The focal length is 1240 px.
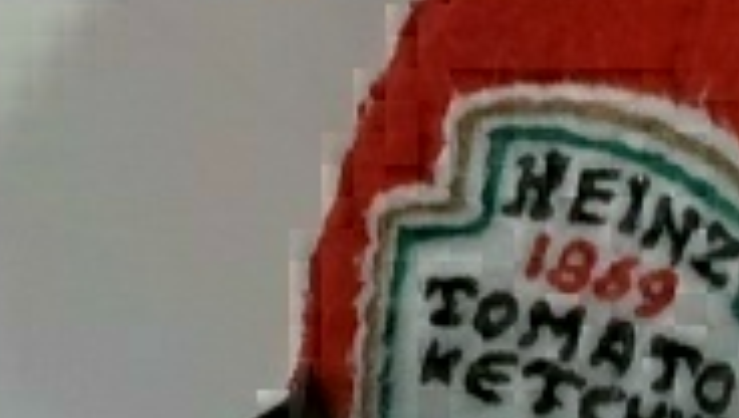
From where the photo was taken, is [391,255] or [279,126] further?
[279,126]

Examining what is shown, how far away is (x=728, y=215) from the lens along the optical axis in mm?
145

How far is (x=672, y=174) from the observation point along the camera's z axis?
0.145 meters

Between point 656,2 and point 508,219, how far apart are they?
0.099ft

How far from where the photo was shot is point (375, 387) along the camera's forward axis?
0.147m

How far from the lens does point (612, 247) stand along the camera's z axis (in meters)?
0.145

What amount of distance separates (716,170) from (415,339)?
1.56 inches

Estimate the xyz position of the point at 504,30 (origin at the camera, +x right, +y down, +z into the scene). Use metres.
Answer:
(0.016, -0.021, 0.145)

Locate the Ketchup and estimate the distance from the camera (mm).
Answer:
[604,247], 145 mm

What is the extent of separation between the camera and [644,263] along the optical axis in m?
0.145

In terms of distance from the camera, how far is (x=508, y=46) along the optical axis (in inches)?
5.71

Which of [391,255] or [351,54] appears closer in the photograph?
[391,255]

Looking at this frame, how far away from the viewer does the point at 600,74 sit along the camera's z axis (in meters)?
0.145

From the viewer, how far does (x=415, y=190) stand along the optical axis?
146 mm

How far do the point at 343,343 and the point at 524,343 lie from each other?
0.84 inches

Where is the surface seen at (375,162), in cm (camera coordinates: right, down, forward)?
(0.1, -0.5, 14.7)
